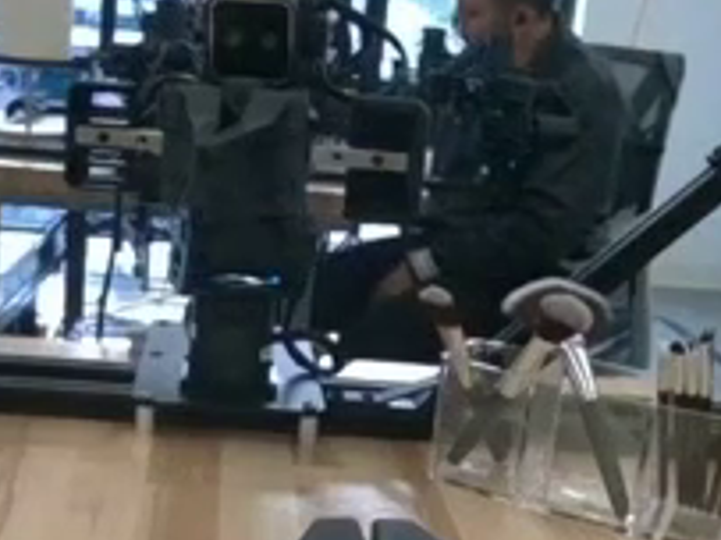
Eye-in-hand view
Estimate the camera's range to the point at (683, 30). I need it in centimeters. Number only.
382.0
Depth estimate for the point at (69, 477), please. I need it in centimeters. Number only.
65.2
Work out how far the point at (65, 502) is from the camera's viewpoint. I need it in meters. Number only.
0.617
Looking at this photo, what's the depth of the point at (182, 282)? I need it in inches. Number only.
29.5
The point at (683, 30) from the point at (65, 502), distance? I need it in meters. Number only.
3.524
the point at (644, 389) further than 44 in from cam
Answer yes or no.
No
